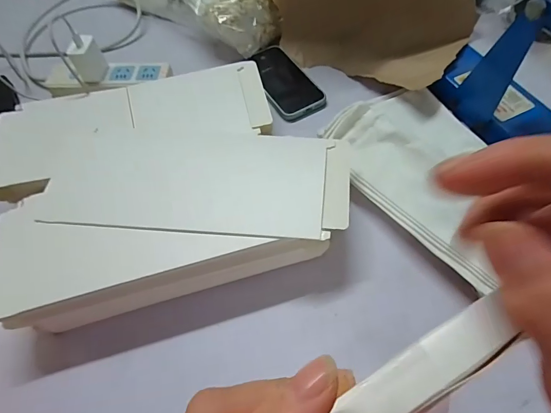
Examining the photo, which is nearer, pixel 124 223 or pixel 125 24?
pixel 124 223

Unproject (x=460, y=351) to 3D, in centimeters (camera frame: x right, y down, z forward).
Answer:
(6.2, 4.9, 12.0)

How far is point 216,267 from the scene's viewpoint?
42.2 centimetres

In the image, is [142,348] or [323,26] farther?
[323,26]

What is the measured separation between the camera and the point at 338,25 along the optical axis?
0.65 m

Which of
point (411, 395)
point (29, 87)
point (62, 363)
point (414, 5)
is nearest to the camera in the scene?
point (411, 395)

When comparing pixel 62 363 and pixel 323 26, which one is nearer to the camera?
pixel 62 363

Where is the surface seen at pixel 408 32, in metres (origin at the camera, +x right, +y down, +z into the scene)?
(0.219, -0.286, 0.593)

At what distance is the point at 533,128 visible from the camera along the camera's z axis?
18.40 inches

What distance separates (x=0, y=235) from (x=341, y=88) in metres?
0.49

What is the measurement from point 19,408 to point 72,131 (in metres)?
0.31

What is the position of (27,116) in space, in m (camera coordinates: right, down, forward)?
(-0.315, -0.115, 0.501)

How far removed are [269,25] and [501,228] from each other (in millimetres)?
616

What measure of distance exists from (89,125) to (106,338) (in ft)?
0.85

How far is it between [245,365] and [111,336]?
155mm

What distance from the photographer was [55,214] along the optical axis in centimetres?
42.8

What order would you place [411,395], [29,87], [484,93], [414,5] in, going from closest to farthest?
[411,395]
[484,93]
[414,5]
[29,87]

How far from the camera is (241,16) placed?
59.3 cm

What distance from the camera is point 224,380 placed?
42.9cm

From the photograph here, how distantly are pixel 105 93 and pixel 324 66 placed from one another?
1.112 feet

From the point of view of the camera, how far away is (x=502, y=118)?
0.48 m

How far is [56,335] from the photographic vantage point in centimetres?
43.7

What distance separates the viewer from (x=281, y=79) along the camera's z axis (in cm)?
59.9
